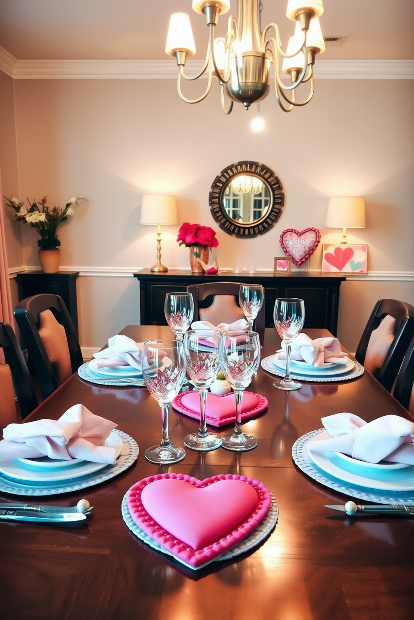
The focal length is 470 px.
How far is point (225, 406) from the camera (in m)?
1.217
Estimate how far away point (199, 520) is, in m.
0.730
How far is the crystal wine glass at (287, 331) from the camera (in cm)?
141.4
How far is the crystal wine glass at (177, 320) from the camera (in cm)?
161.6
